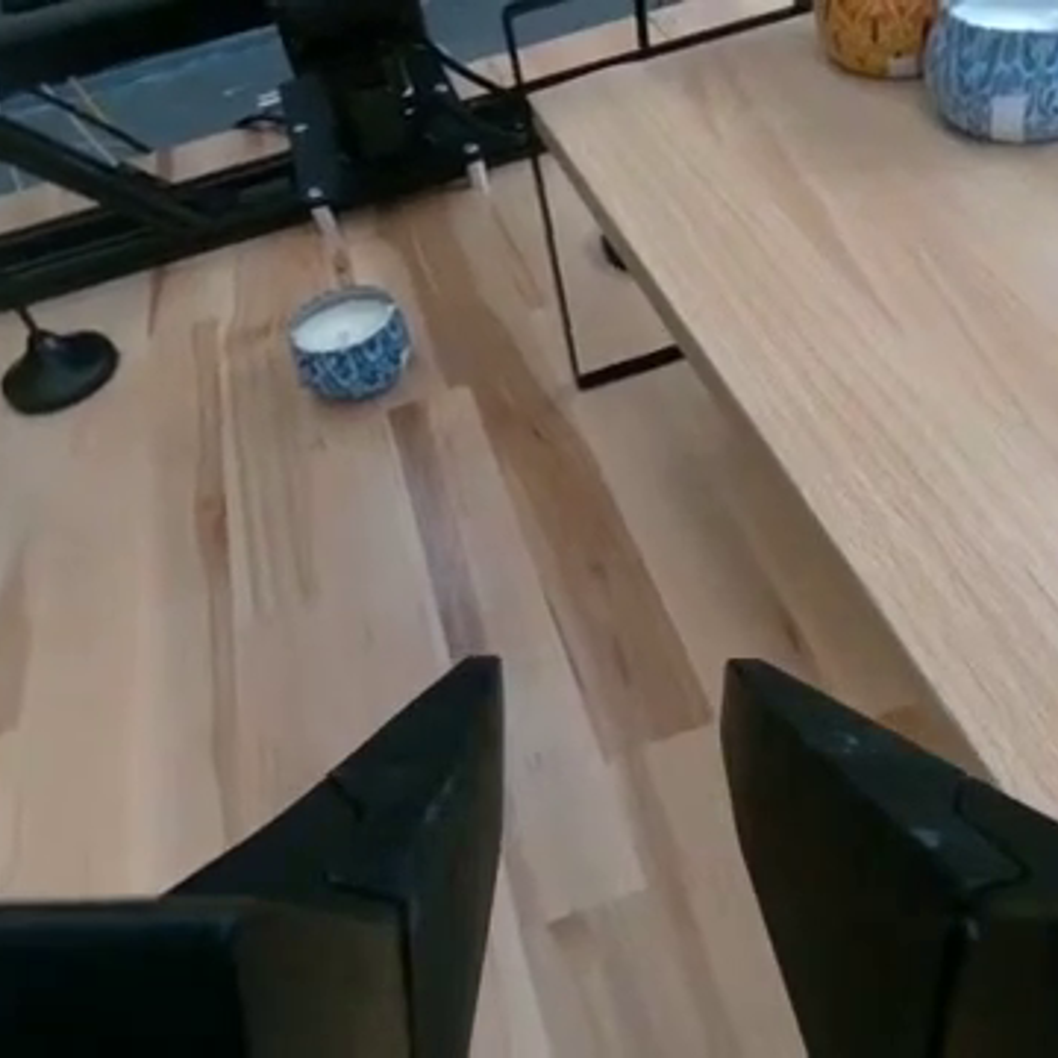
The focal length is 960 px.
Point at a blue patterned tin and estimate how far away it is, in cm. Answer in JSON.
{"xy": [348, 324], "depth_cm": 49.4}
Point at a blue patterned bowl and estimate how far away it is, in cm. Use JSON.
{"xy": [1033, 63], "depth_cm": 27.4}
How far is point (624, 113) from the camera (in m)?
0.356
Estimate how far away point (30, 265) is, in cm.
63.9
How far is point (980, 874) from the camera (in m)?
0.060
